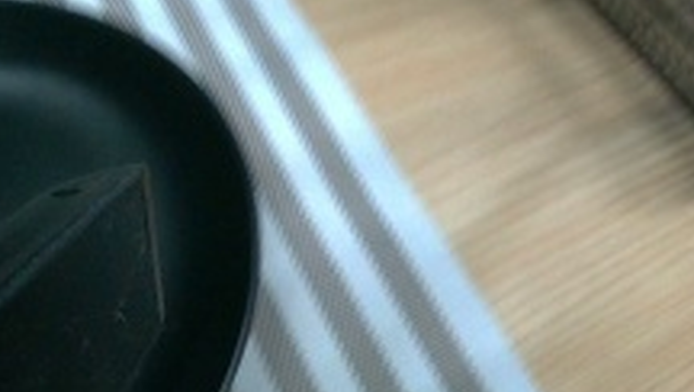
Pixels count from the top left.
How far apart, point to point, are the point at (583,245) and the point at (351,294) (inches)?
The point at (583,245) and the point at (351,294) sit about 3.3 in from each other.
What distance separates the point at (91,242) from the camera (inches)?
The point at (91,242) sits 3.1 in from the camera.
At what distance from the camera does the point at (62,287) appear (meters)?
The distance between the lens and the point at (62,287) is 0.074 m.
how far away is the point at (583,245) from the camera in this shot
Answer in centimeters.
From the lens, the point at (583,245) is about 23.9 cm away.
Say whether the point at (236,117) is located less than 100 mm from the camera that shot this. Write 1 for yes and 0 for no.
0
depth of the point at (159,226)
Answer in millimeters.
Along the camera's viewing axis, the point at (159,226) is 230 mm out.
